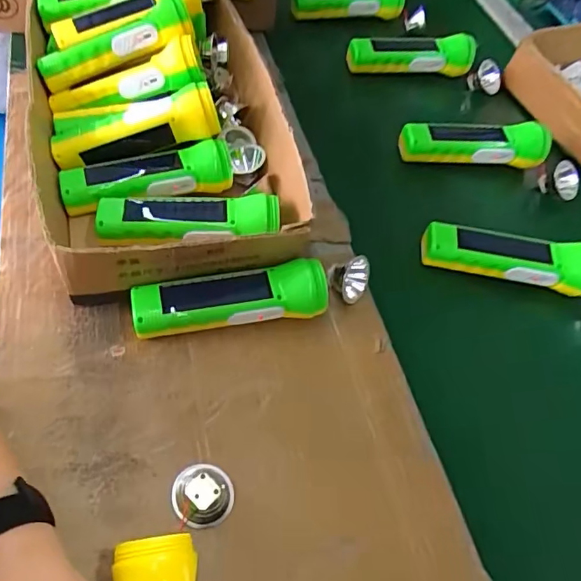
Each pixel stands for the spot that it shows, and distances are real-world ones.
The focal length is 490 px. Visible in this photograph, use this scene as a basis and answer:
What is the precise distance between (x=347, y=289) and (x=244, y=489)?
0.204 metres

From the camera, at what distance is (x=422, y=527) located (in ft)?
1.232

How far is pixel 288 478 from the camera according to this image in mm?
371

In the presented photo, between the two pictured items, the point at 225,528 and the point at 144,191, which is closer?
the point at 225,528

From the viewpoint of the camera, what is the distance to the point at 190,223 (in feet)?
1.413

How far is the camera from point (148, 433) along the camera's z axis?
0.366 m

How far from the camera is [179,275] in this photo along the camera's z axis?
1.332 ft

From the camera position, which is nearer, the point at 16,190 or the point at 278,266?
the point at 278,266

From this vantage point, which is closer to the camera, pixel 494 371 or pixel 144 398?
pixel 144 398

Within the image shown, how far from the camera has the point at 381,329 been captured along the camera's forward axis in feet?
1.514

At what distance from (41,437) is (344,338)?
0.263 meters

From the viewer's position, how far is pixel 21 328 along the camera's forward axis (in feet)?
1.292

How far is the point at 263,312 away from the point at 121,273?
0.397 ft

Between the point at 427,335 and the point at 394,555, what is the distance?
0.615 m

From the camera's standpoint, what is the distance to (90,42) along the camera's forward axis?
0.488m

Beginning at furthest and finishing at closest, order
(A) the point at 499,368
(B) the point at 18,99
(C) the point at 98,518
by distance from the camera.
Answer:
(A) the point at 499,368, (B) the point at 18,99, (C) the point at 98,518

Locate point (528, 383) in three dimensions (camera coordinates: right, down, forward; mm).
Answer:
(410, 163, 916)

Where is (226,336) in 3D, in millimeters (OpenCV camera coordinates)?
(-57, 41, 425)

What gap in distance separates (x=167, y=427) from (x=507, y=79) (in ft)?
2.166

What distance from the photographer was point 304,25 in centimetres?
76.5

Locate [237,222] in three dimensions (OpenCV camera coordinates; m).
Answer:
(-0.049, -0.061, 0.442)

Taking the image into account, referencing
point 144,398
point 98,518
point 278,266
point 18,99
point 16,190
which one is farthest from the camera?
point 18,99

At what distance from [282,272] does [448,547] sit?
0.791 feet
